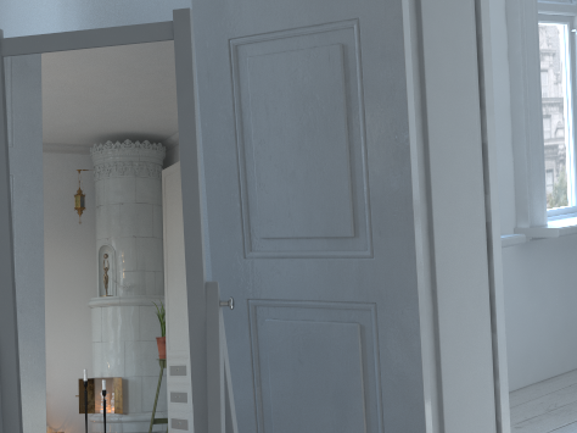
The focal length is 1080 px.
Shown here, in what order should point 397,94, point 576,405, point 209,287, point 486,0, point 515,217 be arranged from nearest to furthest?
point 209,287 < point 397,94 < point 486,0 < point 576,405 < point 515,217

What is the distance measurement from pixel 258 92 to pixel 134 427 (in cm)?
102

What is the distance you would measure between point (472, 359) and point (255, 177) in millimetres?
761

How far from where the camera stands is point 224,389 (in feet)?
7.79

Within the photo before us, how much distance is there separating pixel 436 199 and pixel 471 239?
183mm

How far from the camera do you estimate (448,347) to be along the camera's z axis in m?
2.79

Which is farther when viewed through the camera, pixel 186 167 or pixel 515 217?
pixel 515 217

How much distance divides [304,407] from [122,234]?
841 millimetres

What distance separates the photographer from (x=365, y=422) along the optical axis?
283 cm

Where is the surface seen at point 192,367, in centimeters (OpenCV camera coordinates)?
(-21, 33, 233)

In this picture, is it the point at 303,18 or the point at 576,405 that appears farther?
the point at 576,405

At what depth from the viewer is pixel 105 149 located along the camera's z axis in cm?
239

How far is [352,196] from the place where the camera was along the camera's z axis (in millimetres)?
2796

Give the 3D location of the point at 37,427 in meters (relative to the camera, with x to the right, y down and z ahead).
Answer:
(-0.57, 0.48, 2.40)

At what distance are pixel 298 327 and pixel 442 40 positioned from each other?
2.75ft

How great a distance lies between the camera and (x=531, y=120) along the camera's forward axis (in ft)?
16.6

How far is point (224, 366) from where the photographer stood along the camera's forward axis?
2.36 meters

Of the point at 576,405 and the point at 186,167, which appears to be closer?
the point at 186,167

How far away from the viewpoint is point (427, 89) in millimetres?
2735

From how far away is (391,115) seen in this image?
2702mm

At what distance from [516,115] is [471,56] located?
2.23 m

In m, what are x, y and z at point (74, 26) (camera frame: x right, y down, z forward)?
(-0.75, -0.67, 3.78)

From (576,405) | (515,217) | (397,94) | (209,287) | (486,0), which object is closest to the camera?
(209,287)
